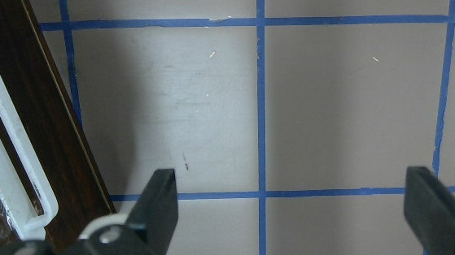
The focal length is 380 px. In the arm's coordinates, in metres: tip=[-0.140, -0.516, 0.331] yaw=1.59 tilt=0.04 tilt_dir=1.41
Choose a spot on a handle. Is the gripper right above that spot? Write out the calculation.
Handle: at (29, 224)
Going straight down, the gripper lands at: (266, 60)
Offset right in the image ≈ -0.222 m
Offset up in the image ≈ -0.120 m
Image right, in the arm's axes = (cos(yaw), sin(yaw)) = (cos(1.59), sin(1.59)) = (-0.019, 1.000)
Image up, in the arm's axes = (-sin(yaw), cos(yaw)) = (-1.000, -0.019)
Move = offset right × image right + offset up × image up = -0.222 × (-0.019, 1.000) + (-0.120) × (-1.000, -0.019) = (0.124, -0.220) m
Target = tip + move = (-0.140, -0.516) + (0.124, -0.220) = (-0.016, -0.736) m
Length of the move = √(0.124² + (-0.220)²) = 0.253 m
Lined up (within 0.02 m)? 0.253 ≥ 0.02, so no
